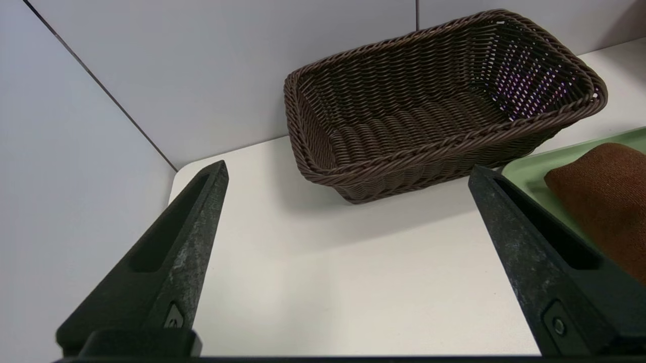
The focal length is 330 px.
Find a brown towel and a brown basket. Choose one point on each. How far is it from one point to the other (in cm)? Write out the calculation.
Brown towel: pixel (597, 184), depth ≈ 28.3 cm
Brown basket: pixel (438, 101), depth ≈ 45.8 cm
Gap in the image plane ≈ 13.8 cm
Depth gap = 45.8 − 28.3 = 17.5 cm
Straight-line distance = √(gap in the image plane² + depth gap²) = √(13.8² + 17.5²) = 22.3 cm
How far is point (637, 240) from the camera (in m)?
0.250
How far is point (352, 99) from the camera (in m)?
0.448
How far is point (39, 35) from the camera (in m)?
0.338
